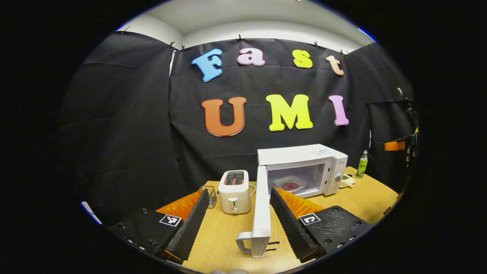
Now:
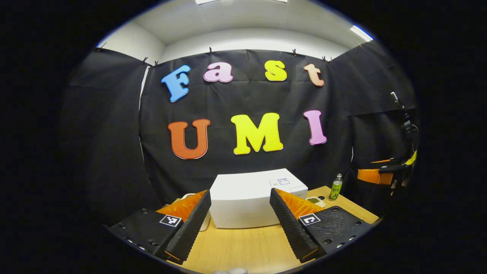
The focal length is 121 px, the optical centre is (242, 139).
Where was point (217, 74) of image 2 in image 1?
[249, 57]
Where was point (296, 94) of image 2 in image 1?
[321, 80]
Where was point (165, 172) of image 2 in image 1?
[196, 151]
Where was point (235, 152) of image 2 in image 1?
[270, 128]
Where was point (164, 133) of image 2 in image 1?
[196, 111]
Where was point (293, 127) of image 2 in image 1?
[320, 109]
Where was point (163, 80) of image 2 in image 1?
[193, 61]
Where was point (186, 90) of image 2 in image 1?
[220, 70]
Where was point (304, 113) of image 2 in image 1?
[329, 97]
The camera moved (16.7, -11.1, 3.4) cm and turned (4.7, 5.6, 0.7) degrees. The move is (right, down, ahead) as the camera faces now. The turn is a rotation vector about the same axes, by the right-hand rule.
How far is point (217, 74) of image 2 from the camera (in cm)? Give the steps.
In image 1: (249, 57)
Lens distortion: too large to triangulate
Depth by eye ≈ 82.5 cm
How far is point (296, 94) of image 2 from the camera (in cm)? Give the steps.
In image 1: (321, 80)
Lens distortion: too large to triangulate
Depth by eye ≈ 84.6 cm
